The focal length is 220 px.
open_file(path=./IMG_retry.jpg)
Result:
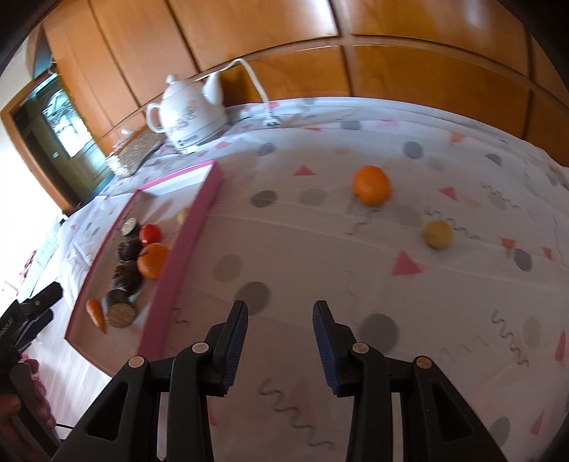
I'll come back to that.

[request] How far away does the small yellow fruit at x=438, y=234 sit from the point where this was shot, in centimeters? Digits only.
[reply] 14.7
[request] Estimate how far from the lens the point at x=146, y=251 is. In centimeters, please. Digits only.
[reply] 19.1
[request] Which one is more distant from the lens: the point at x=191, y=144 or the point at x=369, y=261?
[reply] point at x=191, y=144
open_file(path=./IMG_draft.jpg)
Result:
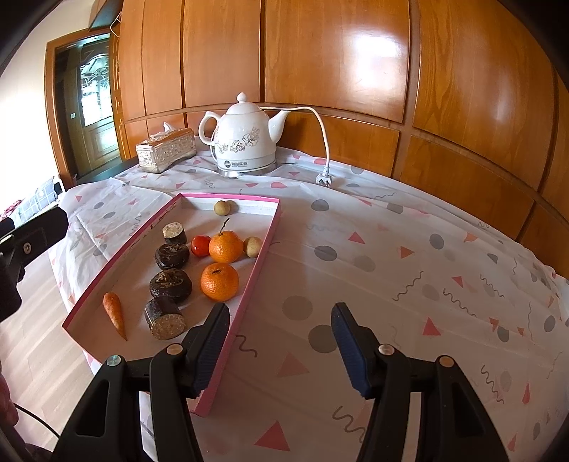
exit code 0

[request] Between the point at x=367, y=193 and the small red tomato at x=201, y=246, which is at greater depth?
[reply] point at x=367, y=193
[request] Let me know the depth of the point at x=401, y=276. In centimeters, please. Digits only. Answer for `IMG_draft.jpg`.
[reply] 25.3
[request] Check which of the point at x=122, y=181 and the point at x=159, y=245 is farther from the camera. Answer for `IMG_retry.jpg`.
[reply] point at x=122, y=181
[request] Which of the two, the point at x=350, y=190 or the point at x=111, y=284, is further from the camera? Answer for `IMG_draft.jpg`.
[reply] point at x=350, y=190
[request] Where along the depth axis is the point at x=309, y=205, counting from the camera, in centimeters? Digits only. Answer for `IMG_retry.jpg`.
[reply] 22.1
